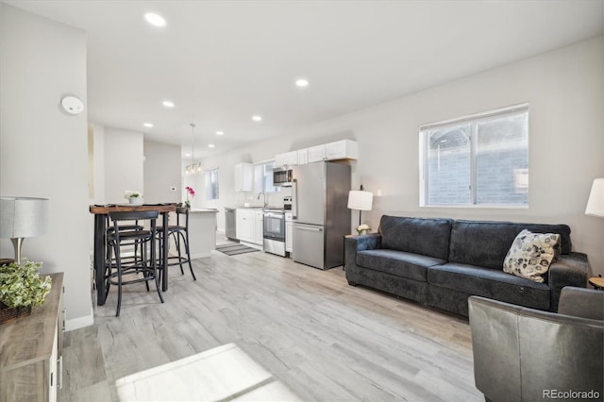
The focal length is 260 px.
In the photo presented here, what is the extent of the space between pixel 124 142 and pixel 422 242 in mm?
6465

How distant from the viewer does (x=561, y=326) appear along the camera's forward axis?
40.5 inches

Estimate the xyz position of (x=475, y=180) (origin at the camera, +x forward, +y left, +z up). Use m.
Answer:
(3.42, -2.28, 0.27)

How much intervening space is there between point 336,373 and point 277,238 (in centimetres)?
380

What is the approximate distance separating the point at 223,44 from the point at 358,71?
161 centimetres

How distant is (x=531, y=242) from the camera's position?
239 cm

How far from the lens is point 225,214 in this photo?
785 cm

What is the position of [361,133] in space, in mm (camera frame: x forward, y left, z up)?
(4621, -1064, 1198)

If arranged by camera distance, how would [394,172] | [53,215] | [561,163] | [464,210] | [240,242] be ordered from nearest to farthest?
[53,215] < [561,163] < [464,210] < [394,172] < [240,242]

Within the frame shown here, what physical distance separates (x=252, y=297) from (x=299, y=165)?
8.47 feet

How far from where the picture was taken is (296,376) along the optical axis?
1.76m

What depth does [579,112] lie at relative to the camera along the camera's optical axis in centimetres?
261

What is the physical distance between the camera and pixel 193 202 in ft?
34.8

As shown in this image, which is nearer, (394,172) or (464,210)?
(464,210)

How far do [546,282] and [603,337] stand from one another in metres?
1.59

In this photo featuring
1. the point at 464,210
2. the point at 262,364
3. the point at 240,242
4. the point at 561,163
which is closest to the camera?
the point at 262,364

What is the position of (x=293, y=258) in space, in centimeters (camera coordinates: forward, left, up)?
(497, 15, -109)

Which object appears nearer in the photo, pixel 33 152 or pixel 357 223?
pixel 33 152

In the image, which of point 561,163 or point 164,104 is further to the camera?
point 164,104

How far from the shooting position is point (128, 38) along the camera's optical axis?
99.7 inches

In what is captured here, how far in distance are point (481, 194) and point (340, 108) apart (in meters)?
2.57

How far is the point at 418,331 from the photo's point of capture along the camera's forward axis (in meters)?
2.35

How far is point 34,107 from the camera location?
216cm
